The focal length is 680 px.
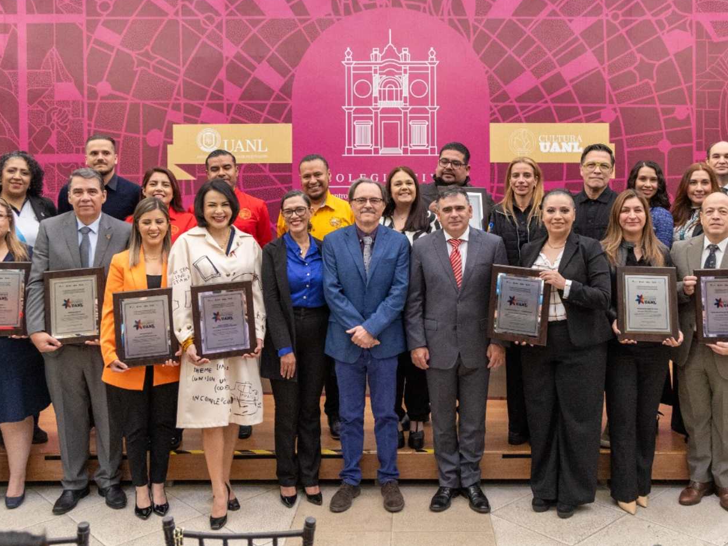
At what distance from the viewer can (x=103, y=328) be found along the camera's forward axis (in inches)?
144

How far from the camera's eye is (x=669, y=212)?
14.2 feet

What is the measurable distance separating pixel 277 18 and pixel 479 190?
2832mm

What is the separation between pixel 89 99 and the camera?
6435 millimetres

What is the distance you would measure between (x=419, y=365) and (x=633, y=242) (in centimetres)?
138

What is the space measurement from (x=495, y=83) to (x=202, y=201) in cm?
355

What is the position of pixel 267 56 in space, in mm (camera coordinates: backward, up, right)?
(-6314, 1977, -876)

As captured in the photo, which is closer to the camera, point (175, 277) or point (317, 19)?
point (175, 277)

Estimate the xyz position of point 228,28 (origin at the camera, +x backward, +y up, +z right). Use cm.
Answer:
(-632, 223, -123)

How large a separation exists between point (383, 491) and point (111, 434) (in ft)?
5.18

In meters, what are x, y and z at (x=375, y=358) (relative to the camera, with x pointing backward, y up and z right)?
(-3.80, -0.48, 0.06)

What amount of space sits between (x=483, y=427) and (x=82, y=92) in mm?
4878

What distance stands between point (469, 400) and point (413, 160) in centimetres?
312

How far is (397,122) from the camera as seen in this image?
6.36 m

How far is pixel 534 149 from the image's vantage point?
20.5 feet

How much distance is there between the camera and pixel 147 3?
635cm

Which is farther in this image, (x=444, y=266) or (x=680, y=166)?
(x=680, y=166)

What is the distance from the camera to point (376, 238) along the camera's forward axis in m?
3.81

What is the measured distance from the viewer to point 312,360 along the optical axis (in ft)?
12.6

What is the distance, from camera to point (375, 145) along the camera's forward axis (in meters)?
6.39
